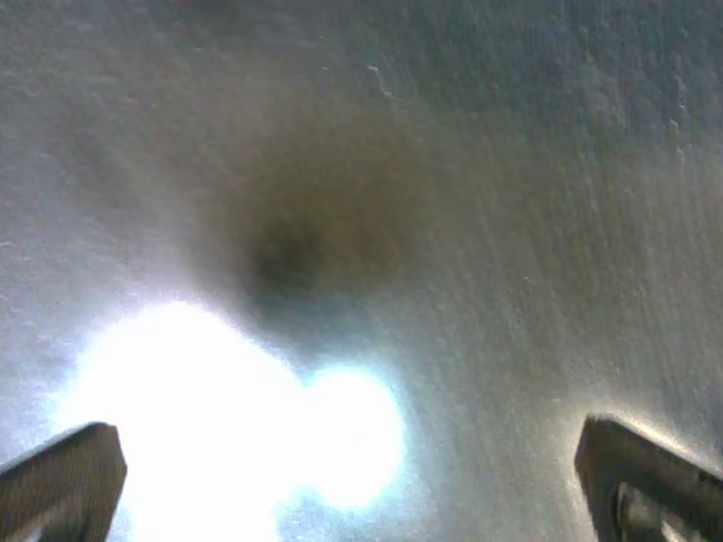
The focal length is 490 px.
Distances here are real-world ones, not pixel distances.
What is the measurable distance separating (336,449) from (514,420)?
9.3 centimetres

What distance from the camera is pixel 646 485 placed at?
0.256 ft

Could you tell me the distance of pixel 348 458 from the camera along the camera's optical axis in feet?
0.802

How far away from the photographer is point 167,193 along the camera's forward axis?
0.234 metres

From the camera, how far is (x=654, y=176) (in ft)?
0.867

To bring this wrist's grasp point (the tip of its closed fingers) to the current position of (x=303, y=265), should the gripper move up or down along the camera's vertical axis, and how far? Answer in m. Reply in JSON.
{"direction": "up", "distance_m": 0.034}

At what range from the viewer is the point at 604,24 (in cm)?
26.4

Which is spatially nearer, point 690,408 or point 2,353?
point 2,353

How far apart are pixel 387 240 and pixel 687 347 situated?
17.4cm

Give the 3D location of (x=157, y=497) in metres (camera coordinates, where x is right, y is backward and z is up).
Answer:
(-0.098, -0.232, -0.109)

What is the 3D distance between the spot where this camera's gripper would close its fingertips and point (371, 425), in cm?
15.5

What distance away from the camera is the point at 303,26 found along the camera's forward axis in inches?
9.64

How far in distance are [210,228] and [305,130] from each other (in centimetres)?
6.7

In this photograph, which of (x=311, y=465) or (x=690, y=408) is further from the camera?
(x=690, y=408)

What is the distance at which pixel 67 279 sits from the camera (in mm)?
230

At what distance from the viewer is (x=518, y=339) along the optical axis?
257 mm

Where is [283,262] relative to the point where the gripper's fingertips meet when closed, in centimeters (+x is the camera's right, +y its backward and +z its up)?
(-3.7, -14.5, 3.6)

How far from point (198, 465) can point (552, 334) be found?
190 mm

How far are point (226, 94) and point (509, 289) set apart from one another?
0.171 metres

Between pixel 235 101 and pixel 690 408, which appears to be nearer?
pixel 235 101

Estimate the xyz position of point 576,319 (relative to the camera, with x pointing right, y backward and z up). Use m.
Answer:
(0.112, -0.259, -0.026)

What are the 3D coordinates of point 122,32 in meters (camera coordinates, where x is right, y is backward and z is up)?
(-0.115, -0.234, 0.115)

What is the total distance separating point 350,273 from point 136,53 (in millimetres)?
148

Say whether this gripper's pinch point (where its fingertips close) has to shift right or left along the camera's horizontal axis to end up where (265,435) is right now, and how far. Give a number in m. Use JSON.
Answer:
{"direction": "left", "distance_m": 0.045}

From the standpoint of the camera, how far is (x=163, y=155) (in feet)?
0.768
